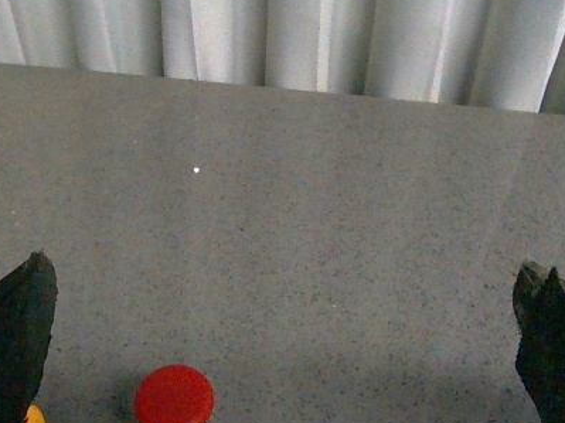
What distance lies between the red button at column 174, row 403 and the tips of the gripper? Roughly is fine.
Roughly 19 cm.
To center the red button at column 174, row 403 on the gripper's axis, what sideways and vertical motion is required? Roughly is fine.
Left 3 cm; down 17 cm.
